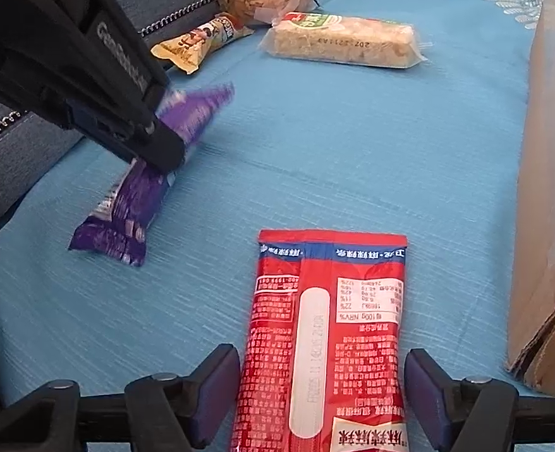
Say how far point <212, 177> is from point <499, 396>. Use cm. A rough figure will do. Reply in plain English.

About 20 centimetres.

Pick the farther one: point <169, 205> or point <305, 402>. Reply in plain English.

I think point <169, 205>.

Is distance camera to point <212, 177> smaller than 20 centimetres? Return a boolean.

False

